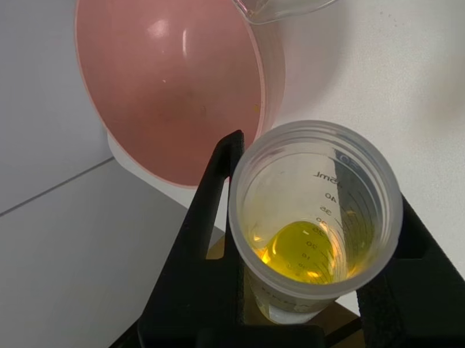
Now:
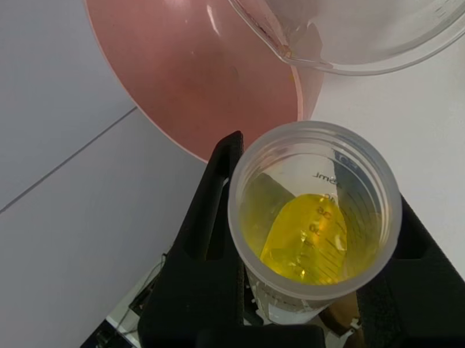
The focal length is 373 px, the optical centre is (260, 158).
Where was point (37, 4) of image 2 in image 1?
[26, 30]
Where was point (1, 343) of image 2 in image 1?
out of view
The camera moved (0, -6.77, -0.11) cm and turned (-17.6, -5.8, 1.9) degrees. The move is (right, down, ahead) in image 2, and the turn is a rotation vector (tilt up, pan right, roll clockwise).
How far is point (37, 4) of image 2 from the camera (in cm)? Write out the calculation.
Same point in image 1: (26, 30)
Lens distortion: small
Corrected for the turn = (26, 30) rotated by (17.6, 5.8, -1.9) degrees = (36, -96)
Parallax in y = -96 − 4 = -100 px
Pixels from centre = -96 − 158 = -254 px
Depth = (focal length × move down − pixels from centre × move ahead) / parallax = (373 × (-6.77) − (-254) × (-0.11)) / (-100) = (-2525.21 − 27.94) / (-100) = -2553.15 / (-100) = 25.5 cm
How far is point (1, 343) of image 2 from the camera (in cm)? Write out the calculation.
Same point in image 1: out of view, so can't triangulate
Depth by eye ≈ 39.1 cm
